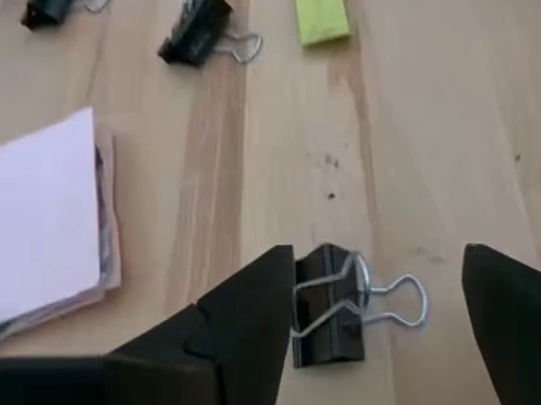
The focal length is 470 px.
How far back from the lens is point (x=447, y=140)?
6.1 in
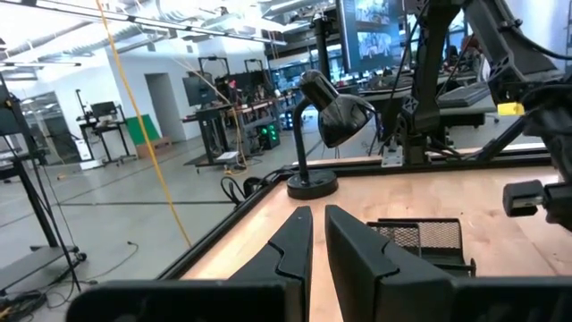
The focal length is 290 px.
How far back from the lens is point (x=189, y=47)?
226.0 in
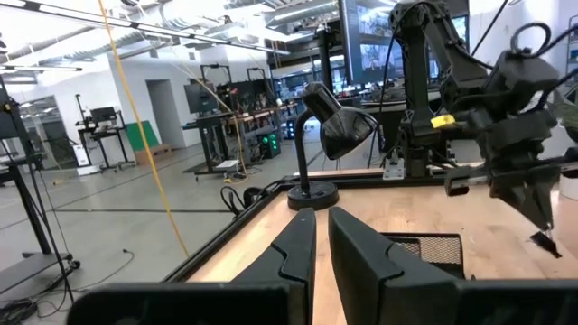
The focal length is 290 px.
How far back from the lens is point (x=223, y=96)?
187.6 in
